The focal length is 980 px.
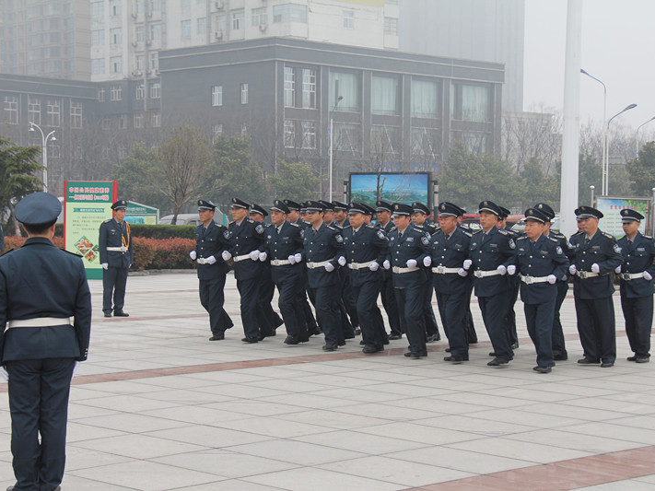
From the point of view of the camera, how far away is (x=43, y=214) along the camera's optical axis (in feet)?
19.2

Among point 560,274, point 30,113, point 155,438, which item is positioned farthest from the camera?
point 30,113

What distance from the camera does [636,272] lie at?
11372mm

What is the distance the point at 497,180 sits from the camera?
2448 inches

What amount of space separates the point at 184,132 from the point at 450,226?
37203mm

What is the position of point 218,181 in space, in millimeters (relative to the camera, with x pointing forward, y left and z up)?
(56971, 6297, 3683)

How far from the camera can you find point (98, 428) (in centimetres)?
756

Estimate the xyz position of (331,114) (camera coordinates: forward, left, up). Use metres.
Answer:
(70.06, -0.26, 9.33)

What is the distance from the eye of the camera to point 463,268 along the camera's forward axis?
11.1m

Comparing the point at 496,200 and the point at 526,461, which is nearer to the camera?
the point at 526,461

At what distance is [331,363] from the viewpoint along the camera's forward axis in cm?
1120

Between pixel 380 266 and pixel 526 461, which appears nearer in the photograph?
pixel 526 461

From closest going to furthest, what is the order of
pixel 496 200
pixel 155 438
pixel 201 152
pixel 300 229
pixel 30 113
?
pixel 155 438 < pixel 300 229 < pixel 201 152 < pixel 496 200 < pixel 30 113

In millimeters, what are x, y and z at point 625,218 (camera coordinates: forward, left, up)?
(11739, -3566, 320)

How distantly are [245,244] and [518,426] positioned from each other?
605cm

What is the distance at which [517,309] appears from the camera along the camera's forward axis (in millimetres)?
18045

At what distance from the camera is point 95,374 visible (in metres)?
10.1

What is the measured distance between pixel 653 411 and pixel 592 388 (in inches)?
48.1

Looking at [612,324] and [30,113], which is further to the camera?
[30,113]

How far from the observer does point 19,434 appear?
562cm

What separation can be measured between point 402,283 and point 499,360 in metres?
1.51

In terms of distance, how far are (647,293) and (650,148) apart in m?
42.7

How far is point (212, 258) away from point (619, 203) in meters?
13.5
